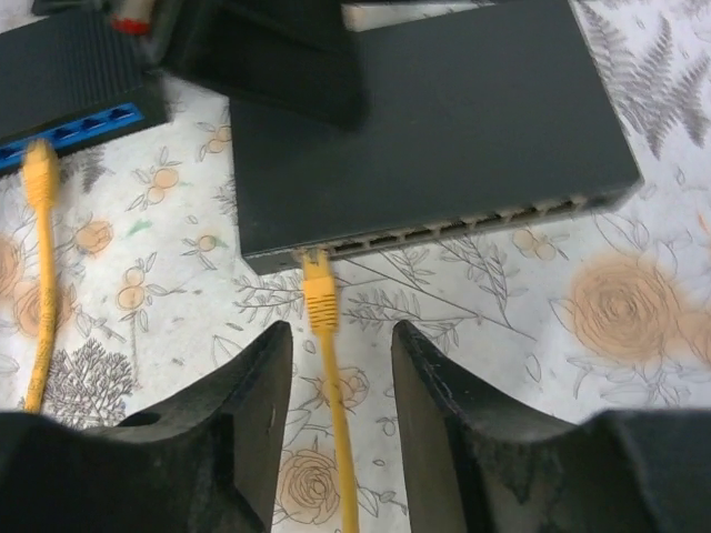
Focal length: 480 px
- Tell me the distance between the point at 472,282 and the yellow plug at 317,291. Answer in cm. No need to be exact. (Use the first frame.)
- 7 centimeters.
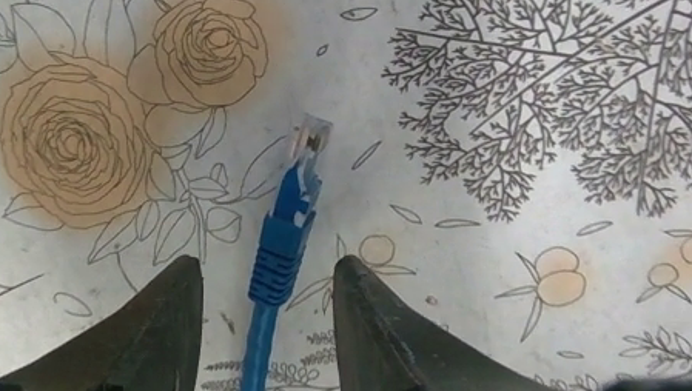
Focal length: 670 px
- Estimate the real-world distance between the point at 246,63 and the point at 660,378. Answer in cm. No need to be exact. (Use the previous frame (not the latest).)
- 19 centimeters.
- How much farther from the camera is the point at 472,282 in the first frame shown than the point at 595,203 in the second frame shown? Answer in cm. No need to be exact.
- 5 centimeters.
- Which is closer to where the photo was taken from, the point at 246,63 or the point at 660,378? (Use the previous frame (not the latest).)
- The point at 246,63.
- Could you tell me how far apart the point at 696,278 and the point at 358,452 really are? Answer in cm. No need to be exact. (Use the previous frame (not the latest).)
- 15 centimeters.
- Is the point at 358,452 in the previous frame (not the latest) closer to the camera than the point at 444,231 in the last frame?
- No.
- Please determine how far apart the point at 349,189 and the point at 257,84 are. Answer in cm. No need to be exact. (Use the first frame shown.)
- 6 centimeters.
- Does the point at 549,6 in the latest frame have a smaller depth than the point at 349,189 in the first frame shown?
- Yes.
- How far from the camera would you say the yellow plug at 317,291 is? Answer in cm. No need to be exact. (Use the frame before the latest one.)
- 19 centimeters.
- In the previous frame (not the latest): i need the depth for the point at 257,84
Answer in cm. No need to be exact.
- 16 centimeters.
